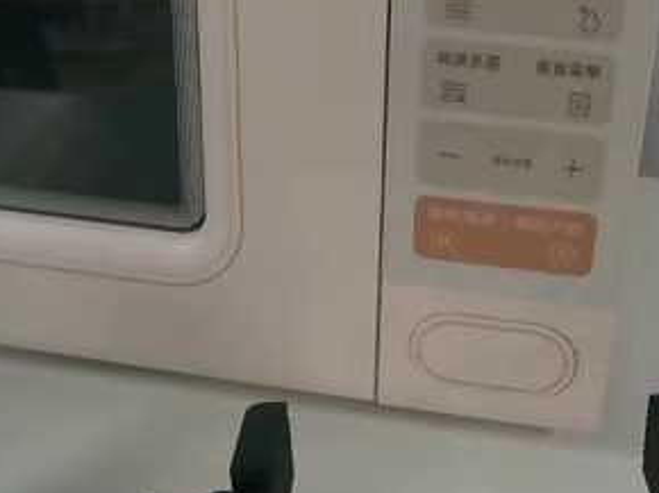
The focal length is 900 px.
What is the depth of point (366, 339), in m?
0.31
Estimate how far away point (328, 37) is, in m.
0.28
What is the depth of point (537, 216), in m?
0.28
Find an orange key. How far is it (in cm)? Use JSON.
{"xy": [507, 237], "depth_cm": 28.6}
